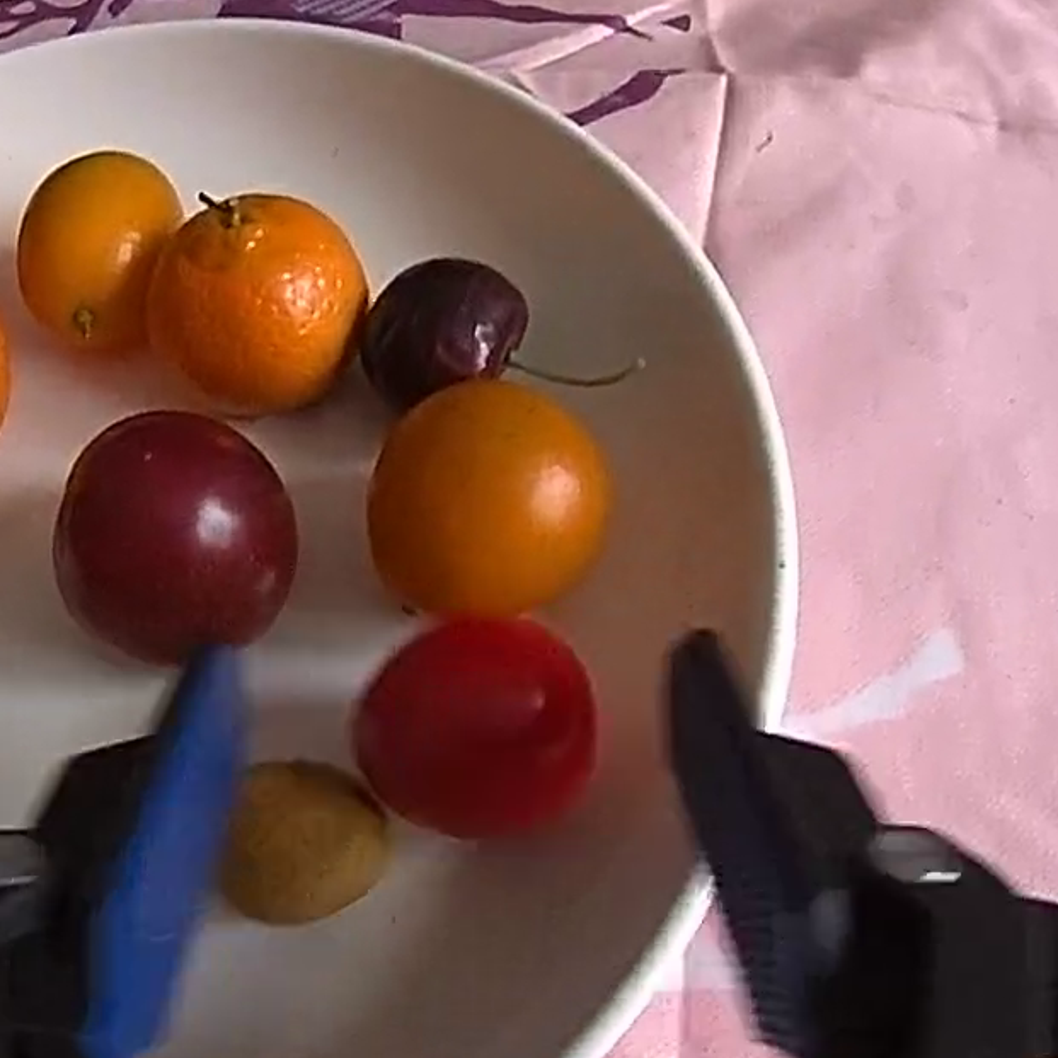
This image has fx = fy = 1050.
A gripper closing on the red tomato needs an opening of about 0.032 metres.
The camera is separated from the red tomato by 0.130 metres.
